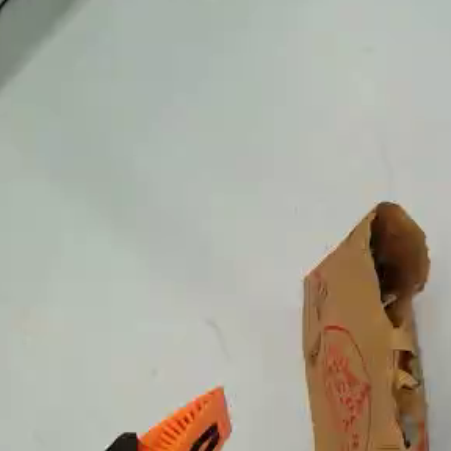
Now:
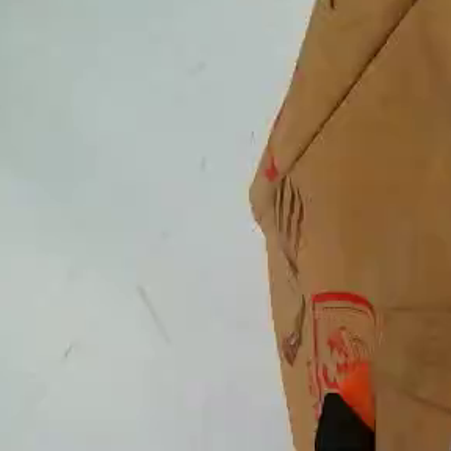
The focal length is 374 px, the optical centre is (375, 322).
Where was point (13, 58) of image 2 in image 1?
[126, 156]
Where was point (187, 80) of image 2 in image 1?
[251, 173]
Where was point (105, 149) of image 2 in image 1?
[191, 221]
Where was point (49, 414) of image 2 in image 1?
[136, 415]
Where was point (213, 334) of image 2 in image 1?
[263, 355]
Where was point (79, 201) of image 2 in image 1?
[170, 257]
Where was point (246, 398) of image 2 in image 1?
[286, 404]
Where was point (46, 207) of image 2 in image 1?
[145, 262]
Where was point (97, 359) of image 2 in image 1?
[176, 373]
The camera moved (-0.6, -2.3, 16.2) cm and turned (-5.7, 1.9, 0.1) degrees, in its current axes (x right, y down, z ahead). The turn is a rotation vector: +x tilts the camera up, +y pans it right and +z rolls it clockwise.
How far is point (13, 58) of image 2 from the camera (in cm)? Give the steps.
Match in image 1: (126, 156)
Lens distortion: too large to triangulate
Estimated depth ≈ 47.2 cm
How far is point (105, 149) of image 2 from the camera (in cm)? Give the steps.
Match in image 1: (191, 221)
Lens distortion: small
Corrected for the turn = (191, 221) rotated by (5.7, -1.9, -0.1) degrees = (169, 178)
Parallax in x = 169 − 105 = 64 px
Pixels from centre = 169 − 375 = -206 px
Depth = (focal length × move right − pixels from centre × move ahead) ÷ parallax = (374 × (-0.6) − (-206) × 16.2) ÷ 64 = (-224.4 − (-3337.2)) ÷ 64 = 3112.8 ÷ 64 = 48.6 cm
